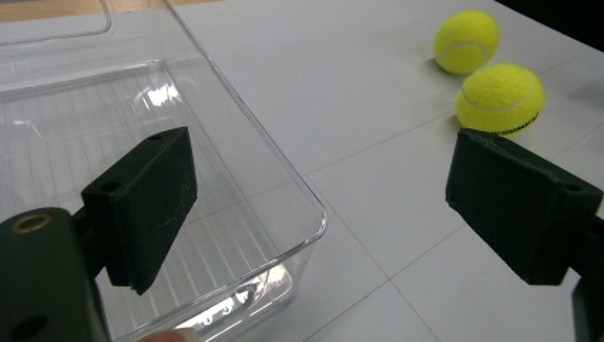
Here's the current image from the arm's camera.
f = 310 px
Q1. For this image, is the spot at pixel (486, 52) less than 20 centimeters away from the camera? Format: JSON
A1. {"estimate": false}

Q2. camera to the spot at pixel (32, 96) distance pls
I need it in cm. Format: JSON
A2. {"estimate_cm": 24.5}

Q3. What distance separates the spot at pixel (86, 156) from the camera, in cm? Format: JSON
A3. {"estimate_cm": 21.4}

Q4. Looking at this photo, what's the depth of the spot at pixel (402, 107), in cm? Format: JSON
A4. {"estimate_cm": 30.4}

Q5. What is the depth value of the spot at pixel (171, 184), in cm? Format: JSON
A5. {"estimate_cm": 8.6}

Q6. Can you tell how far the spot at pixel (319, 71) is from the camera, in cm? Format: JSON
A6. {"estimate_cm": 32.4}

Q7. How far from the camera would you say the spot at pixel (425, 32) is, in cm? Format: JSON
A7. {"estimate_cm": 43.3}

